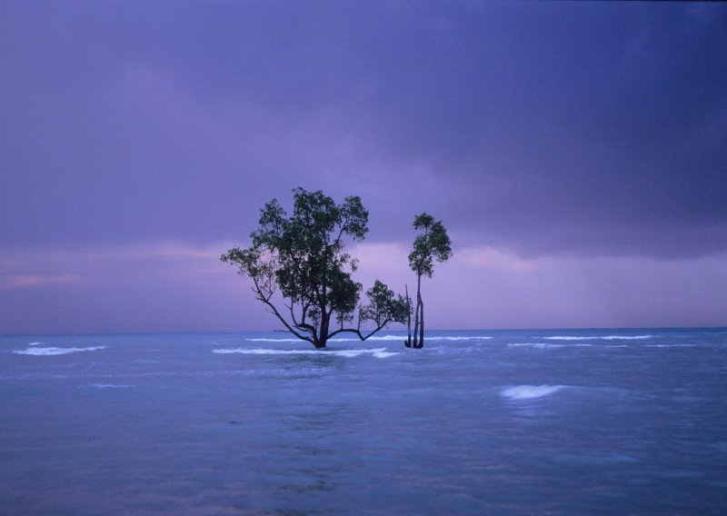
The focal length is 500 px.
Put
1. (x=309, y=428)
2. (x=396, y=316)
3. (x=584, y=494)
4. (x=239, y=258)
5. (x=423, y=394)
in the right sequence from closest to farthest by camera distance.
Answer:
(x=584, y=494) < (x=309, y=428) < (x=423, y=394) < (x=239, y=258) < (x=396, y=316)

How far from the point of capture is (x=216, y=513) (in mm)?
6547

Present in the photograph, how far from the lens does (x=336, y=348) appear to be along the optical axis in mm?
58312

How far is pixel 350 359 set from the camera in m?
39.6

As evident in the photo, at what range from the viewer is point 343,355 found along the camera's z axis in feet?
146

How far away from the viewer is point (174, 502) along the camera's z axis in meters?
7.03

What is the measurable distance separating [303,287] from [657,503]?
4412 cm

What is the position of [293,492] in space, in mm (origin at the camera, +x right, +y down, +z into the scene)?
(-1050, 3502, 7395)

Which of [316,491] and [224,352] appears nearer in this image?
[316,491]

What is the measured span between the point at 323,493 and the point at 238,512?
4.34ft

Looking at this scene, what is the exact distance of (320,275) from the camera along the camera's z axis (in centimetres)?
4966

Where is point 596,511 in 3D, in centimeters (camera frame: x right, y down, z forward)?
(306, 334, 652)

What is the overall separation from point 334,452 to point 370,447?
81cm

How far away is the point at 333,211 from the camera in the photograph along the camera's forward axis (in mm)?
49125

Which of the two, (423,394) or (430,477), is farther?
(423,394)

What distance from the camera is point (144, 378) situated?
26422mm

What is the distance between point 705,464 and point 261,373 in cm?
2227

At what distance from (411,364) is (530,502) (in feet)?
86.3

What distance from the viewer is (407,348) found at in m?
56.1

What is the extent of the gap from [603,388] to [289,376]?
14.7 metres

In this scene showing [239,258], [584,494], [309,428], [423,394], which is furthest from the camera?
[239,258]

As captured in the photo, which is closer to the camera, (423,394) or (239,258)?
(423,394)

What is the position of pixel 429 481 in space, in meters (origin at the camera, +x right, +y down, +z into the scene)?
(1.04, 3.55, 7.85)
